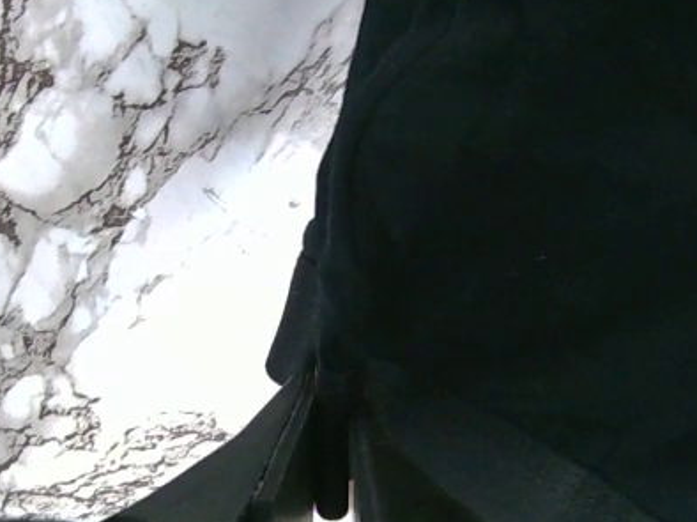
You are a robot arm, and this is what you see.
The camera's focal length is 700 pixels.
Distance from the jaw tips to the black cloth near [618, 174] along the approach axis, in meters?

0.015 meters

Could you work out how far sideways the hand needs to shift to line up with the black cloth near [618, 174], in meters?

0.052 meters to the right

